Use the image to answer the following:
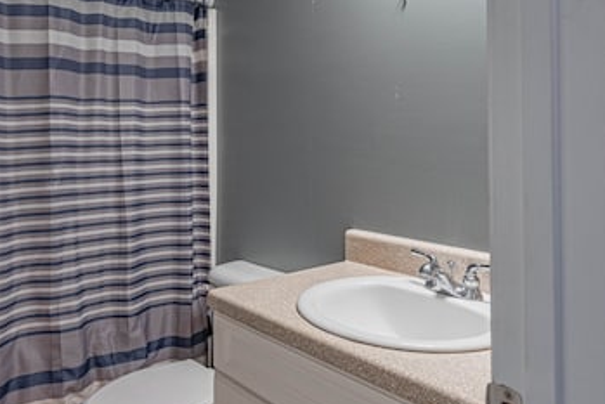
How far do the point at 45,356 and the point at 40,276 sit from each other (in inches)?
11.3

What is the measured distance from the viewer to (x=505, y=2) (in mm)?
527

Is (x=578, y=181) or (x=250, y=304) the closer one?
(x=578, y=181)

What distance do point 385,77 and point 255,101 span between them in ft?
1.95

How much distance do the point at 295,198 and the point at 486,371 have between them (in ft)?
3.32

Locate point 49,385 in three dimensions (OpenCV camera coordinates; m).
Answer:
(-0.91, 0.65, 1.83)

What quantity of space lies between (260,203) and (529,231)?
59.4 inches

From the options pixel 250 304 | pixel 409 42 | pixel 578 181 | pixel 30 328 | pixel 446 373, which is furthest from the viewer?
pixel 30 328

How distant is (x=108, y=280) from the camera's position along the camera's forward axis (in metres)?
1.94

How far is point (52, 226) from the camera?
5.80 feet

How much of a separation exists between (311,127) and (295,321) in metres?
0.82

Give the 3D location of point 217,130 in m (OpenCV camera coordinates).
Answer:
(-0.36, -0.30, 2.14)

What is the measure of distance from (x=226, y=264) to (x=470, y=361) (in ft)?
4.29

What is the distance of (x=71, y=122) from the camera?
1.78 m

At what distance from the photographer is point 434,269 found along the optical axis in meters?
1.35

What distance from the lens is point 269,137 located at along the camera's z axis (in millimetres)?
1918

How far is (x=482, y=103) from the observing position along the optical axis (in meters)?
1.35

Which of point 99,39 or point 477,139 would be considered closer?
point 477,139

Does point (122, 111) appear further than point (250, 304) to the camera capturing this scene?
Yes

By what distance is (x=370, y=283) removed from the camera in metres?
1.38

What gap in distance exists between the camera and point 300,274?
1.47m

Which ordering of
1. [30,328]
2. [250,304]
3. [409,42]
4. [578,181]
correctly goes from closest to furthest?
1. [578,181]
2. [250,304]
3. [409,42]
4. [30,328]

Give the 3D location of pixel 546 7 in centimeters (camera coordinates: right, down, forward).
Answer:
(22, -18, 49)
